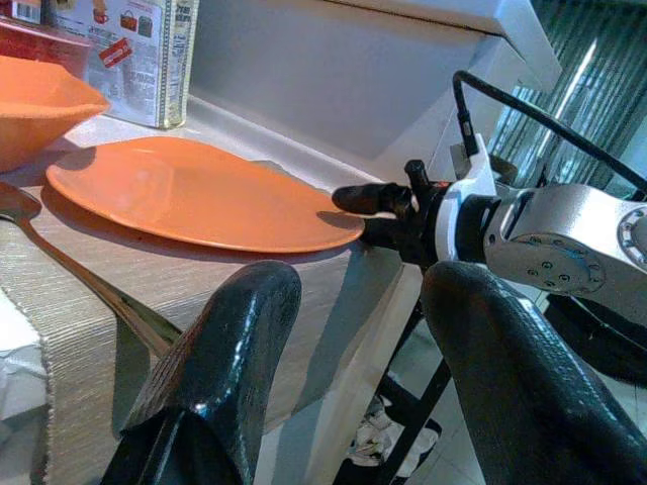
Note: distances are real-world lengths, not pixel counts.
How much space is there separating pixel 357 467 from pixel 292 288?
926 mm

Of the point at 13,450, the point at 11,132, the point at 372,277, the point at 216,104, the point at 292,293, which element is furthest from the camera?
the point at 216,104

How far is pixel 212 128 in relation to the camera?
0.58m

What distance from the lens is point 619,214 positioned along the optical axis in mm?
220

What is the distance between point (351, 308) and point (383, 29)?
0.29 m

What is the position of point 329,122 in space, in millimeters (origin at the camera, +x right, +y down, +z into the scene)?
(2, -147, 489)

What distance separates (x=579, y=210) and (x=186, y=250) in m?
0.23

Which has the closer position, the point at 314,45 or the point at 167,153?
the point at 167,153

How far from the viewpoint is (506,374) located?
6.6cm

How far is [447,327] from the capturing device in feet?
0.30

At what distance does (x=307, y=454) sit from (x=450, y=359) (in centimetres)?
51.6

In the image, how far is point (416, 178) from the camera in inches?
11.18

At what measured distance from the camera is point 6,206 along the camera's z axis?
21.8 centimetres

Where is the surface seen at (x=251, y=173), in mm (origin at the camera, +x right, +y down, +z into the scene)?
(-77, -72, 411)

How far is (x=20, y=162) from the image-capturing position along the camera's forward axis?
25.4 cm

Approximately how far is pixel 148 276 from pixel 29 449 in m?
0.09

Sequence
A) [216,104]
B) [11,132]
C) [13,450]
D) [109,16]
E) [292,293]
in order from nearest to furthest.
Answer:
1. [292,293]
2. [13,450]
3. [11,132]
4. [109,16]
5. [216,104]

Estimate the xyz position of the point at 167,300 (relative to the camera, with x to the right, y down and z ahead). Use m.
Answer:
(-0.080, 0.028, 0.203)

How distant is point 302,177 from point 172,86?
197 mm

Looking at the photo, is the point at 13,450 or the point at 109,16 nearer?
the point at 13,450

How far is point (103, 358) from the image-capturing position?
7.00 inches

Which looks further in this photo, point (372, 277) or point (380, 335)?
point (380, 335)

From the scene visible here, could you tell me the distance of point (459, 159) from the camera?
12.74 inches
